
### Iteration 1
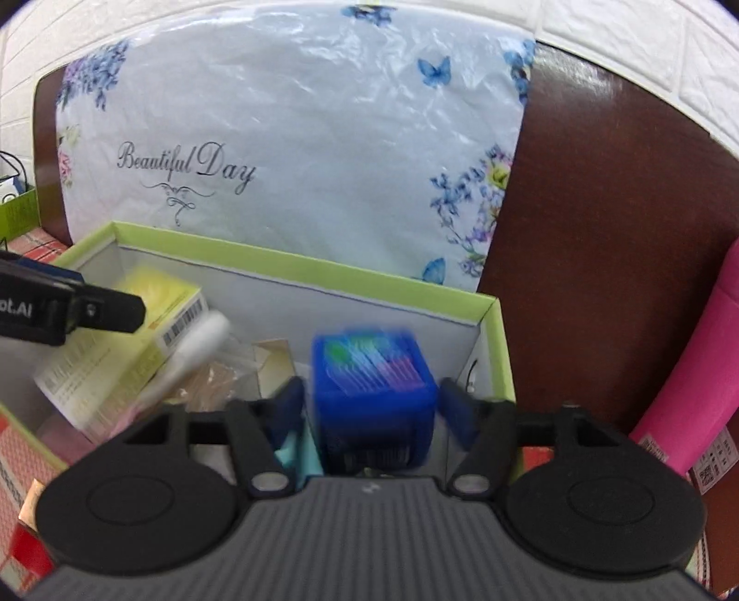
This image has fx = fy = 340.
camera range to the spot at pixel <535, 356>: 210 mm

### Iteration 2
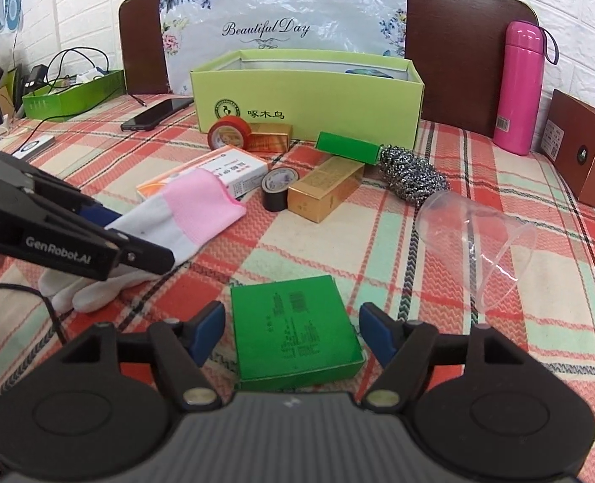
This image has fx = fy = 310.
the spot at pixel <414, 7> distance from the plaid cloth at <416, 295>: 420 mm
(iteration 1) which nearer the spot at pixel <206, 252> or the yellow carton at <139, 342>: The yellow carton at <139, 342>
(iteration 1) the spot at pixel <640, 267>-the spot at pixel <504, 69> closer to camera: The spot at pixel <504, 69>

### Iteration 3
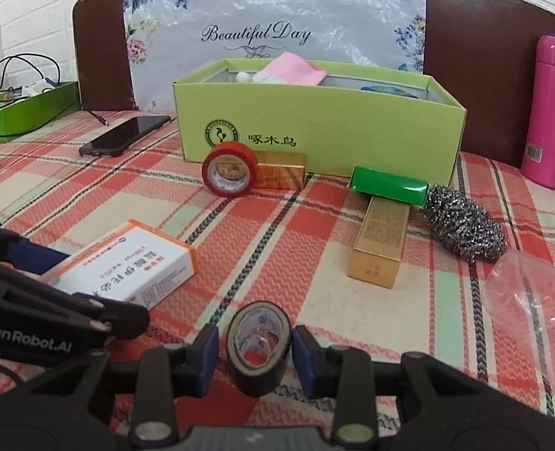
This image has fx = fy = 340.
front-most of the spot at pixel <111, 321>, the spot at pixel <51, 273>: The spot at pixel <111, 321>

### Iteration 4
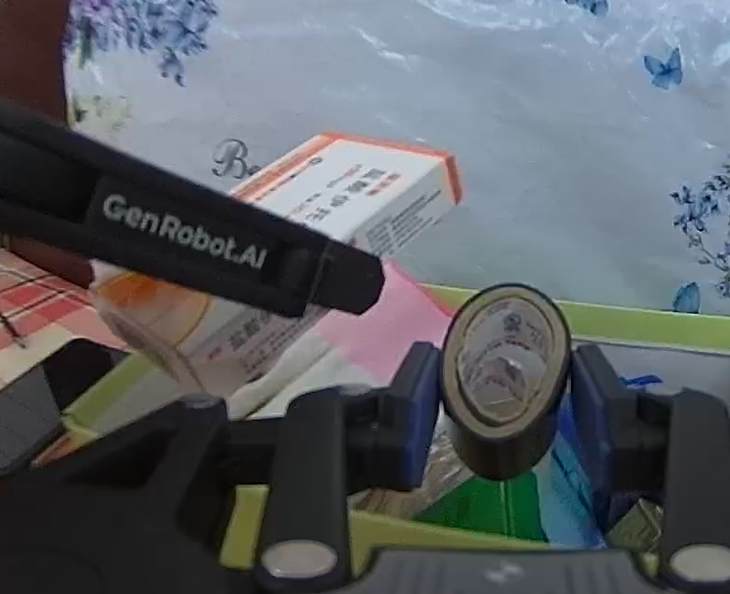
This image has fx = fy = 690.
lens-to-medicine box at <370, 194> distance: 221 mm
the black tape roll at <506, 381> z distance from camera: 136 mm
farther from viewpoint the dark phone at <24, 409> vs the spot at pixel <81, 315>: The spot at pixel <81, 315>
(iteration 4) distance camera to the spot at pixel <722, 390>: 313 mm

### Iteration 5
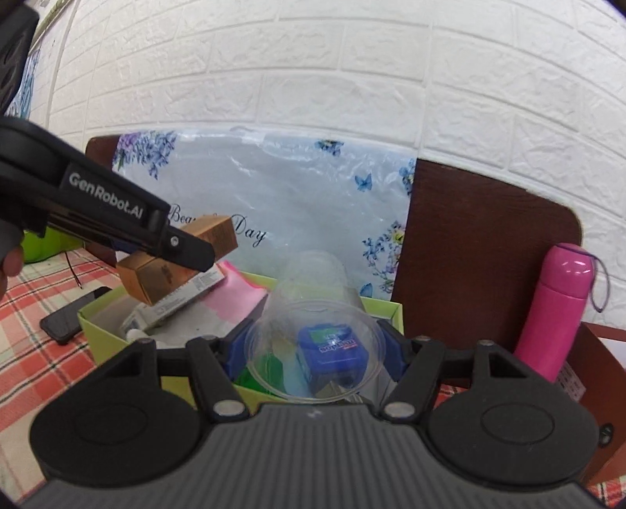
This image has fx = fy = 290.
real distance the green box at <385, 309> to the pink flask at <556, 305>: 181 mm
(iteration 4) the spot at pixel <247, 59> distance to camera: 402 mm
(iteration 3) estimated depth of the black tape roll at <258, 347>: 138 mm
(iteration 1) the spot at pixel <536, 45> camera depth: 129 mm
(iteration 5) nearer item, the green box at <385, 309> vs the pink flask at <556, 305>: The pink flask
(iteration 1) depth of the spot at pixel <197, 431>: 78 mm
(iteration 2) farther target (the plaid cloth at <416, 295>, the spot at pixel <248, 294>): The plaid cloth at <416, 295>
